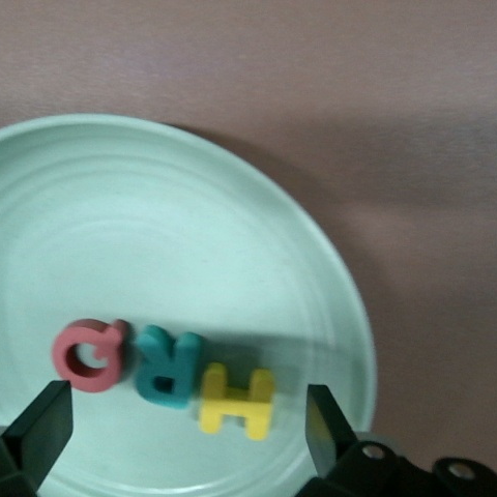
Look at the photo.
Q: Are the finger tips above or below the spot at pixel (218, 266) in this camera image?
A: below
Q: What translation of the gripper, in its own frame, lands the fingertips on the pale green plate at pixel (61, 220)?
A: 2.1 inches to the left / 3.0 inches up / 0.3 inches forward
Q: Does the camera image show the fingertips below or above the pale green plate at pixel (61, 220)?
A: below
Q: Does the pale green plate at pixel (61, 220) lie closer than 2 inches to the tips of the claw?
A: no
